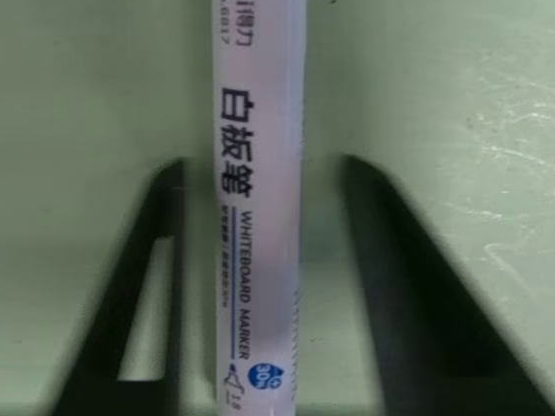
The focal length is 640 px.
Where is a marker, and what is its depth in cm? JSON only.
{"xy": [258, 143], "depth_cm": 10.7}
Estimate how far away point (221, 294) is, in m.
0.122
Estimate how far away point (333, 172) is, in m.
0.125
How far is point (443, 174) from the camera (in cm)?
12.4
